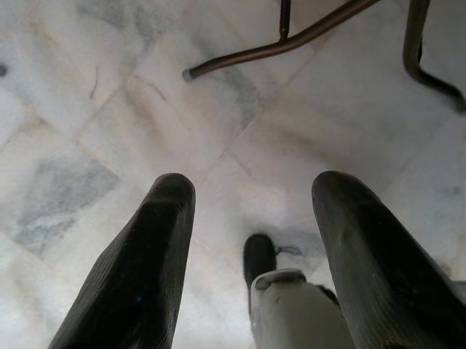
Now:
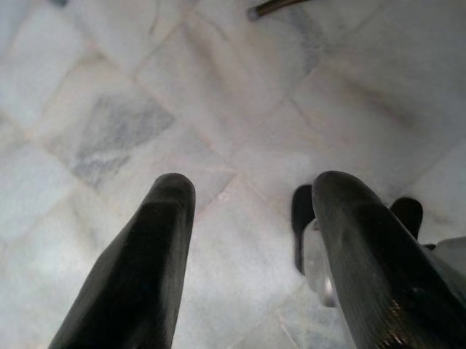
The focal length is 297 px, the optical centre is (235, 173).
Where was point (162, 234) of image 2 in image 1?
on the gripper
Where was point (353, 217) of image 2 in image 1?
on the gripper
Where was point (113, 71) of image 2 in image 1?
[55, 136]
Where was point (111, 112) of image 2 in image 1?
[54, 176]
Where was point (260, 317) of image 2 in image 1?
out of view
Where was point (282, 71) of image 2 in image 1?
[220, 126]
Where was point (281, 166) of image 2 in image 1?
[226, 218]
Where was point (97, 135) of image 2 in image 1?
[40, 200]
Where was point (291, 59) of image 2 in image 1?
[228, 114]
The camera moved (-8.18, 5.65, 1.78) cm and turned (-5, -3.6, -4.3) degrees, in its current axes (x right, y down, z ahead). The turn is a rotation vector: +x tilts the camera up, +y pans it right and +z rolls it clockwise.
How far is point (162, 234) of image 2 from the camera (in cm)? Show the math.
Match in image 1: it moves with the camera, so can't triangulate
Depth ~ 6.5 cm
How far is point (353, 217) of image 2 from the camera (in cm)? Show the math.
Match in image 1: it moves with the camera, so can't triangulate
Depth ~ 7.3 cm
